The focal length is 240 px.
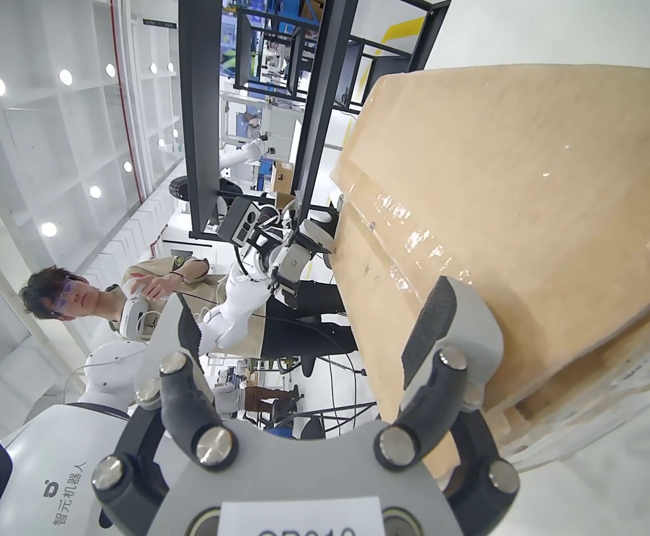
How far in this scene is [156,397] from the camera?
72 mm

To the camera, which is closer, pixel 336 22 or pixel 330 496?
pixel 330 496

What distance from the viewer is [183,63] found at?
51.7 cm

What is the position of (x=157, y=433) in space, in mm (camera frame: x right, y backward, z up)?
(-48, -71, -50)

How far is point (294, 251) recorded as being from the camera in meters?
0.383

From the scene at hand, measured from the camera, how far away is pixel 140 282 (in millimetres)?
850

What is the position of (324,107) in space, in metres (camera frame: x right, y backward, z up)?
(0.018, -0.623, 0.411)

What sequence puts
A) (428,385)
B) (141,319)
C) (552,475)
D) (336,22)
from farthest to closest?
(141,319)
(336,22)
(552,475)
(428,385)

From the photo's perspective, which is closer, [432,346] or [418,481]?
[418,481]

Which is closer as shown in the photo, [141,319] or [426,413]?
[426,413]

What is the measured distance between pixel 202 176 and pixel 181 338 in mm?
748

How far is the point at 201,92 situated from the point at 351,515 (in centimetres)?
82.5

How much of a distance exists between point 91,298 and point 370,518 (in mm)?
1191

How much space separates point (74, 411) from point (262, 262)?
0.371m

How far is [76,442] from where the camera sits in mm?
315

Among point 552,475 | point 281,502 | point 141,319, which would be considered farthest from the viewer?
point 141,319

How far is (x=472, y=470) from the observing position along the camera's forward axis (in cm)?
6.1

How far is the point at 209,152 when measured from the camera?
0.768m

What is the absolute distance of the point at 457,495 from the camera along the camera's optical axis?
2.29 inches

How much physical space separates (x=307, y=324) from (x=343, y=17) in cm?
87.1

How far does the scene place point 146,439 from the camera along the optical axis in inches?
2.62

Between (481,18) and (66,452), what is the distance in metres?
0.832

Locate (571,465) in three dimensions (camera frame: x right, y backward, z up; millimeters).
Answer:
(215, -180, -168)
